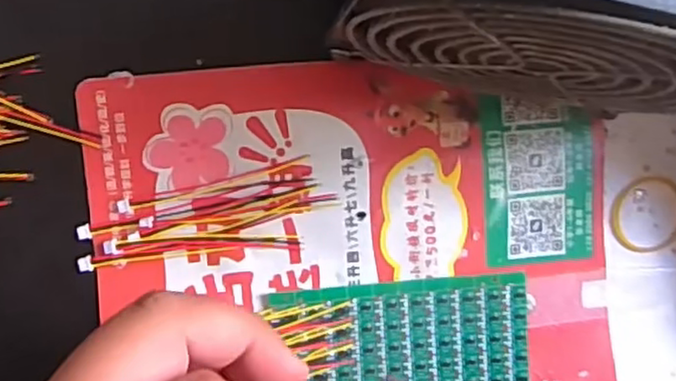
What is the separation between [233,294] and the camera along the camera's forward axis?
0.252 m

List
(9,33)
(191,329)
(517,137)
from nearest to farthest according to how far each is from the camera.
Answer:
(191,329), (9,33), (517,137)

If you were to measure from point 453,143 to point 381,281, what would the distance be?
0.060 m

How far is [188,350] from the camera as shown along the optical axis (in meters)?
0.180

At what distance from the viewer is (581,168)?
0.869 feet

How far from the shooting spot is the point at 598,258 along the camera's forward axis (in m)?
0.271

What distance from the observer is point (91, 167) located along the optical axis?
242 mm

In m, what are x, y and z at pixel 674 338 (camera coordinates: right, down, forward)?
(0.140, 0.062, 0.281)

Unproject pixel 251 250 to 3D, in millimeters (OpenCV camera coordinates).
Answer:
(-33, 23, 251)

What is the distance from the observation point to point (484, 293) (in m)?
0.261

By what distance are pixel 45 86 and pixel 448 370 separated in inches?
7.32

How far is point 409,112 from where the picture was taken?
0.255 meters

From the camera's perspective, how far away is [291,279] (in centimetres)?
25.5

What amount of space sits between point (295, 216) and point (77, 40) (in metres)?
0.102

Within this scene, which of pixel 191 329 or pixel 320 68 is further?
pixel 320 68

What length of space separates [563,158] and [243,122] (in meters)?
0.125

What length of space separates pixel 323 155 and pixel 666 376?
169 mm

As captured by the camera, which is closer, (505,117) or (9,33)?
(9,33)

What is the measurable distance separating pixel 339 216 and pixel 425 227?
0.034 m

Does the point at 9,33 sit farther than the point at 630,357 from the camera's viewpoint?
No

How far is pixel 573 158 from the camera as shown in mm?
264

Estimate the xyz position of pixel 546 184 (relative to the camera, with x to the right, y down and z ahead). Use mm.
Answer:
(81, -2, 263)

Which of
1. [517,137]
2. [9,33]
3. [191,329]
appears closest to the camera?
[191,329]
